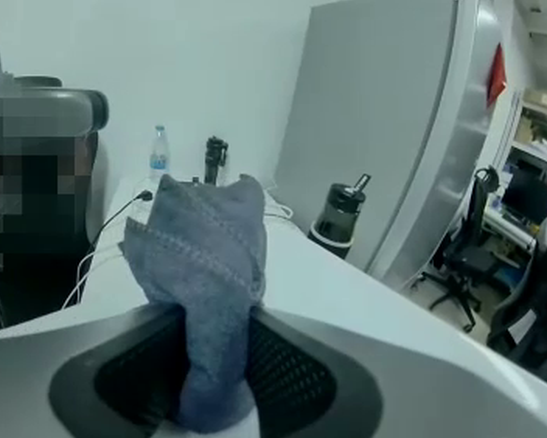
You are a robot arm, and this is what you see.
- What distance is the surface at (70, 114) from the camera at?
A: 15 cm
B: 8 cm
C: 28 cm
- B
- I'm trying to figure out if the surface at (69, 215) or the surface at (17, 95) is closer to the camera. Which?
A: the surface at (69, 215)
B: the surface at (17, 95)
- B
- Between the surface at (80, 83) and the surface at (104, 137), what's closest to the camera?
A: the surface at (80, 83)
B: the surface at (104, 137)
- A
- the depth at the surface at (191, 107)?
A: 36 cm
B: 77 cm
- B
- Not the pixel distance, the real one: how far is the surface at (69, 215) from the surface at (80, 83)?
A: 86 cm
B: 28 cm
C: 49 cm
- C
